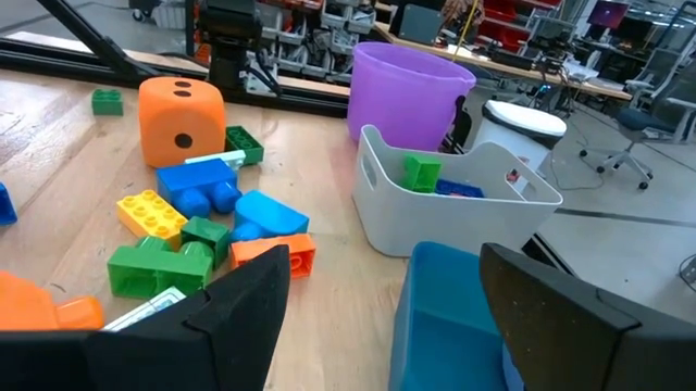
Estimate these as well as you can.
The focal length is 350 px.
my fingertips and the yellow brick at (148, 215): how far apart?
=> 0.250m.
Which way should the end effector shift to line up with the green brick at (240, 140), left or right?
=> Left.
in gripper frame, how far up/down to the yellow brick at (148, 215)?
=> Down by 0.059m.
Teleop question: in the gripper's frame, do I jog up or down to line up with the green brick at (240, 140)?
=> Down.
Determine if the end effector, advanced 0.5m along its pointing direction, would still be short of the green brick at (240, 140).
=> No.
